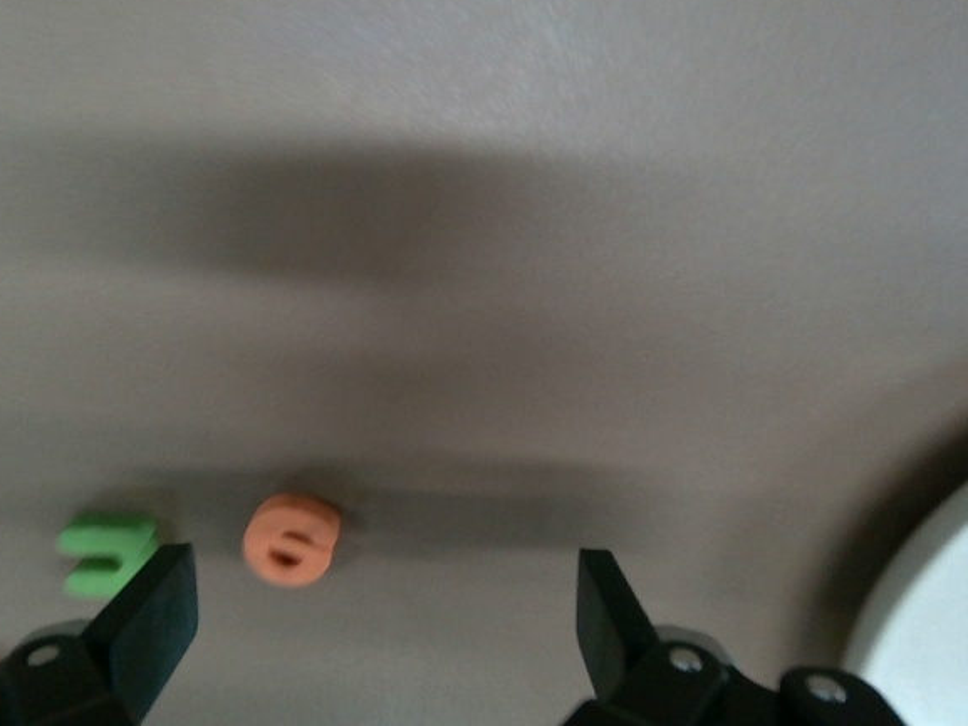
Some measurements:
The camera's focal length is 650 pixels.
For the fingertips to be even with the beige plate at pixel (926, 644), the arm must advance 2.1 cm.
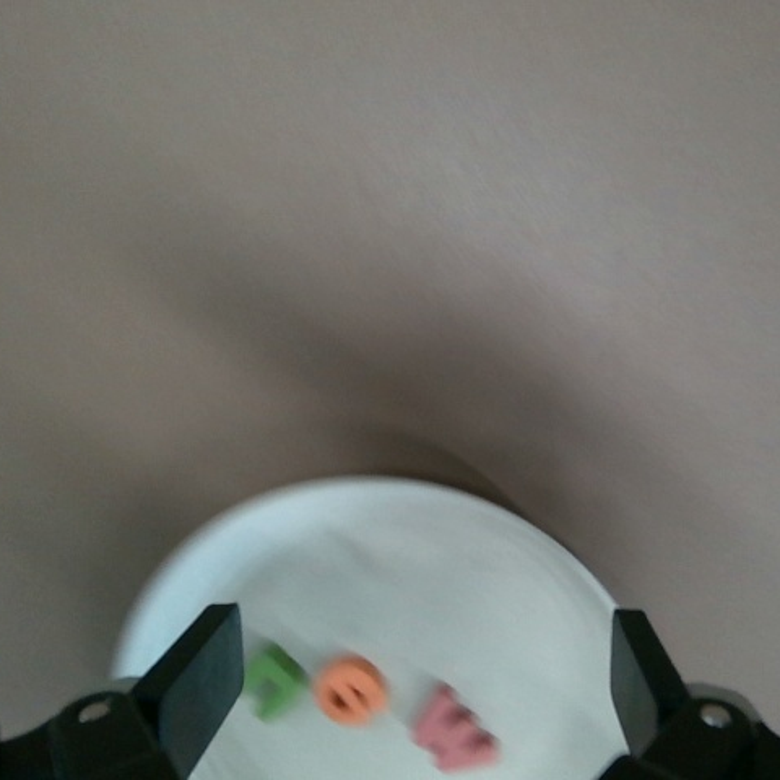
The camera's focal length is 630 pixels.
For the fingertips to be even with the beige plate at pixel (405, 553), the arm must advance 7.4 cm.
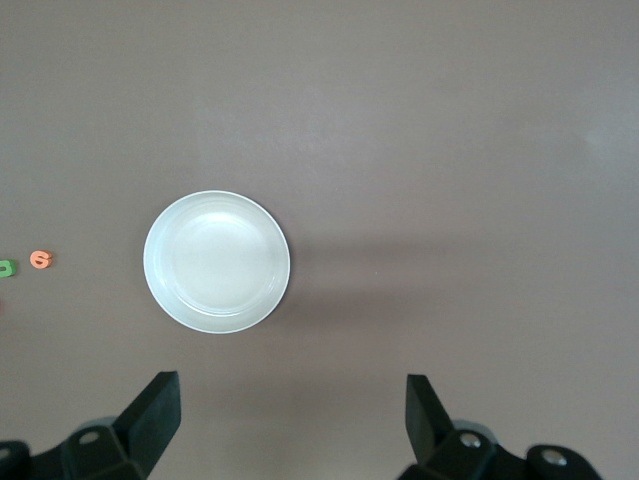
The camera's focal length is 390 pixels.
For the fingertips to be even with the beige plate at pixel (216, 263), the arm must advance 38.2 cm.
